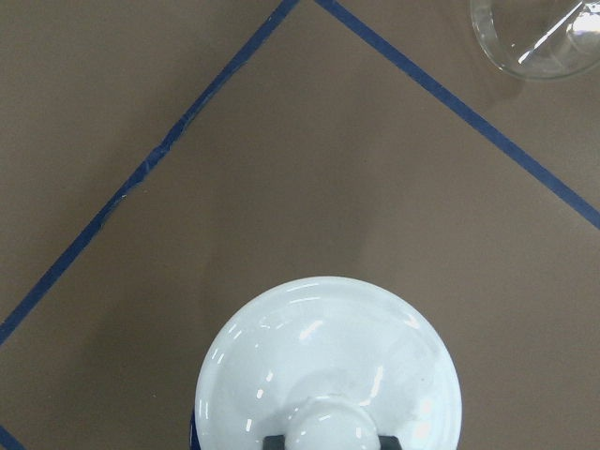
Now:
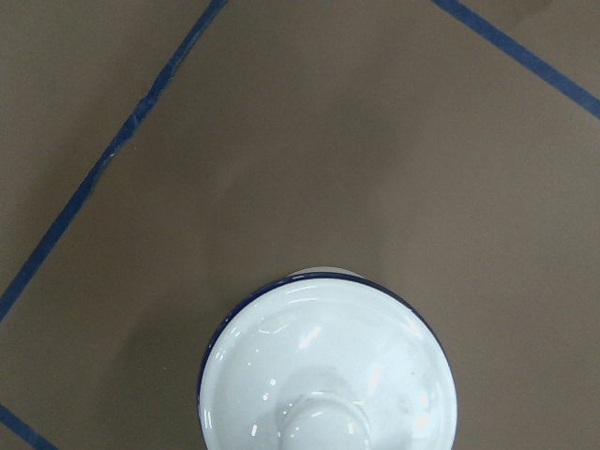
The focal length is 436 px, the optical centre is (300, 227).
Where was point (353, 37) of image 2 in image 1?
[348, 109]
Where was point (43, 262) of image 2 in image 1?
[49, 290]
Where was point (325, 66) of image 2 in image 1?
[322, 132]
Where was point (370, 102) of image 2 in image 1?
[360, 167]
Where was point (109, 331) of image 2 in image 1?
[105, 358]
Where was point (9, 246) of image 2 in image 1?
[19, 272]
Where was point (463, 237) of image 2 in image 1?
[435, 293]
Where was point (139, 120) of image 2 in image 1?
[150, 166]
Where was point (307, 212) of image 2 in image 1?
[297, 260]
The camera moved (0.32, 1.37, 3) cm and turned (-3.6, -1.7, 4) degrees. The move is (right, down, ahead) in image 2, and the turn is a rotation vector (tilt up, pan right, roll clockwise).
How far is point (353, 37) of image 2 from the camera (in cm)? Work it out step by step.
Same point in image 1: (348, 109)
Lens distortion: small
With the camera's turn undone = (348, 109) rotated by (3.6, 1.7, -4) degrees = (353, 75)
Parallax in y = 75 − 37 = 38 px
Pixels from centre = 75 − 227 = -152 px
Depth = (focal length × move down − pixels from centre × move ahead) ÷ parallax = (436 × 1.37 − (-152) × 3) ÷ 38 = (597.32 − (-456)) ÷ 38 = 1053.32 ÷ 38 = 27.7 cm
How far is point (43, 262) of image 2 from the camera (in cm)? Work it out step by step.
Same point in image 1: (49, 290)
Lens distortion: small
With the camera's turn undone = (49, 290) rotated by (3.6, 1.7, -4) degrees = (72, 278)
Parallax in x = 72 − 43 = 29 px
Pixels from centre = 72 − 300 = -228 px
Depth = (focal length × move right − pixels from centre × move ahead) ÷ parallax = (436 × 0.32 − (-228) × 3) ÷ 29 = (139.52 − (-684)) ÷ 29 = 823.52 ÷ 29 = 28.4 cm
